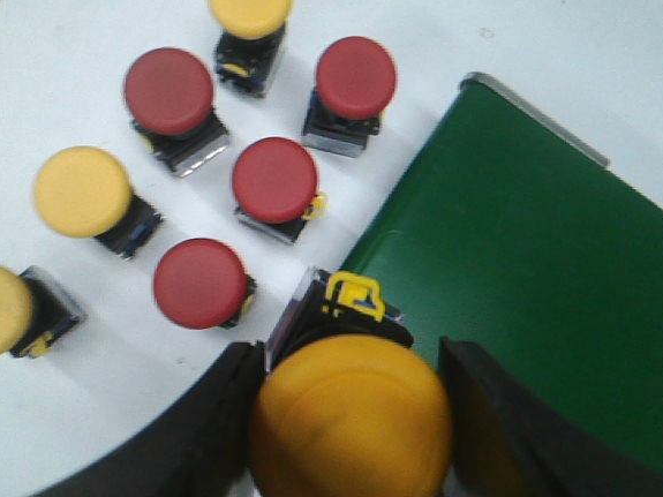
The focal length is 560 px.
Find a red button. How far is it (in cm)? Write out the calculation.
Pixel: (170, 91)
Edges: (150, 52), (188, 130)
Apparent size = √((188 - 150)² + (130 - 52)²) = 87 px
True size ≈ 3.7 cm
Depth = focal length × true size / apparent size = 560 × 3.7 / 87 = 23.8 cm
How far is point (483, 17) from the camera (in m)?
0.353
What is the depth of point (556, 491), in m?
0.069
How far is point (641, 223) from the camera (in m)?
0.275
